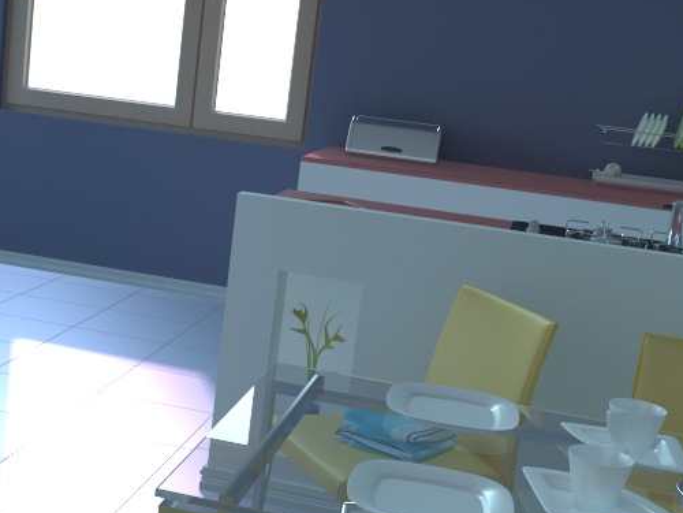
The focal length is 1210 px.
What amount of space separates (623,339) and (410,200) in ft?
5.75

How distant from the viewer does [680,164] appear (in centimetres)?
499

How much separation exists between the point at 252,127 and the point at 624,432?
3.51 m

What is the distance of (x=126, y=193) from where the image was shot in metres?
5.42

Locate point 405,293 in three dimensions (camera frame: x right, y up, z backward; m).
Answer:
(0.15, -0.09, -3.01)

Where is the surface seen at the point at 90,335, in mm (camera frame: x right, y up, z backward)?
(-952, -302, -4539)

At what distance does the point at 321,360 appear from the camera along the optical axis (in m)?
3.45

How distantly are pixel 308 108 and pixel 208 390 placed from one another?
1.66 metres

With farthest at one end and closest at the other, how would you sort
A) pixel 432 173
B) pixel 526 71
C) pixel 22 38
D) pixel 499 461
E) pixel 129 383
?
pixel 22 38
pixel 526 71
pixel 432 173
pixel 129 383
pixel 499 461

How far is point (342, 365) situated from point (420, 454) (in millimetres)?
1535

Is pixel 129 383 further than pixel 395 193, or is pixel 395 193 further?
pixel 395 193

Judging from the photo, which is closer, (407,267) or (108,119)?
(407,267)

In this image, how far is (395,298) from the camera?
9.90ft

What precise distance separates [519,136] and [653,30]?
650 millimetres

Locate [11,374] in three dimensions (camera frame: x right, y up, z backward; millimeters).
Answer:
(-1096, -391, -3945)

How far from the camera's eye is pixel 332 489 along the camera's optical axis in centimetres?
171

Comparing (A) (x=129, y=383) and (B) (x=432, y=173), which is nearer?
(A) (x=129, y=383)

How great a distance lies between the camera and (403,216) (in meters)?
2.99

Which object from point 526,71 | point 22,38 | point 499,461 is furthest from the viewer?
point 22,38

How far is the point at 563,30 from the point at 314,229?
2333 mm

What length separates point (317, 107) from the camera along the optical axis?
5.21 m

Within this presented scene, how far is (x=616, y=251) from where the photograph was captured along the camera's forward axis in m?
2.91

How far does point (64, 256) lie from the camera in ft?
18.1
